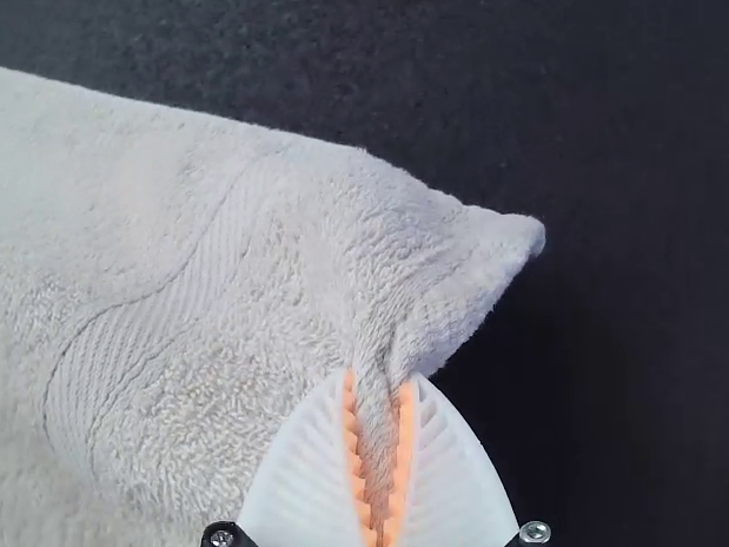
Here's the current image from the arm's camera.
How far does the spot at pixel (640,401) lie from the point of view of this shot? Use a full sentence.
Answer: The camera depth at the spot at pixel (640,401) is 0.165 m.
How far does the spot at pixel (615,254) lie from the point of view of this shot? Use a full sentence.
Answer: The camera depth at the spot at pixel (615,254) is 0.181 m.
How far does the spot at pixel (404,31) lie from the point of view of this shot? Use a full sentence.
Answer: The camera depth at the spot at pixel (404,31) is 0.225 m.
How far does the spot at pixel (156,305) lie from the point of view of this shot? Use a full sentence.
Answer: The camera depth at the spot at pixel (156,305) is 0.186 m.
